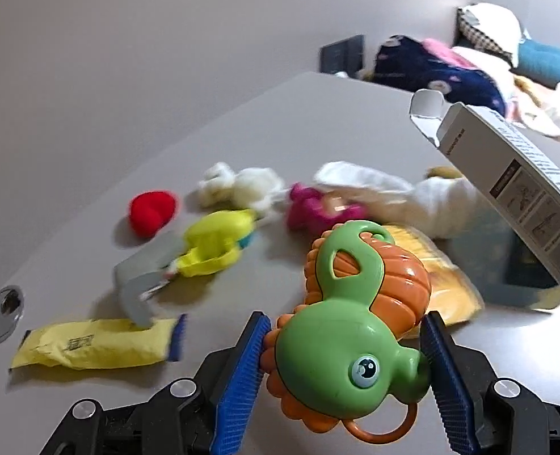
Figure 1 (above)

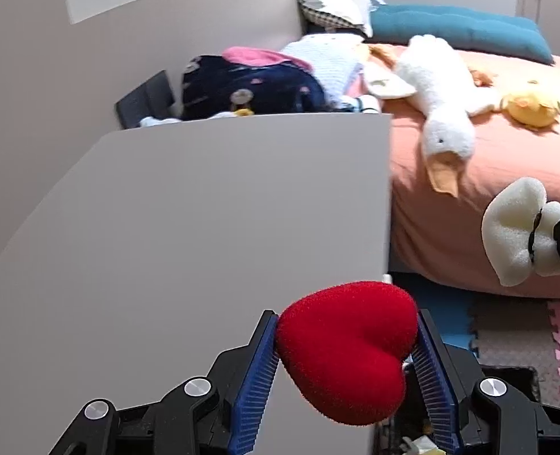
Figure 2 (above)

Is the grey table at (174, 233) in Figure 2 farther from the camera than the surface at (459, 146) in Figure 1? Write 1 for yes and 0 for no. 1
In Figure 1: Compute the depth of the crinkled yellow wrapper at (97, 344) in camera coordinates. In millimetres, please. 195
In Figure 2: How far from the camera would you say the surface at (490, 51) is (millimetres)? 1502
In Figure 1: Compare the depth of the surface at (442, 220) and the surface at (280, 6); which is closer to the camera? surface at (442, 220)
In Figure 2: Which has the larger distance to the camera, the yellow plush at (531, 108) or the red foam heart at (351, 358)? yellow plush
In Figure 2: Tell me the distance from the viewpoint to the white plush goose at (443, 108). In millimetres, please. 842
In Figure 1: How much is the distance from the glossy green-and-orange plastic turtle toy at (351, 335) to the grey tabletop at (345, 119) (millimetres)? 398
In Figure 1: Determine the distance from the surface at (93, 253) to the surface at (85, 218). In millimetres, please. 63
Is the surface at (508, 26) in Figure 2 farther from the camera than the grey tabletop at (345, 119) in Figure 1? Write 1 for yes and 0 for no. 1
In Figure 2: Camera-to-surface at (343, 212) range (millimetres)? 306
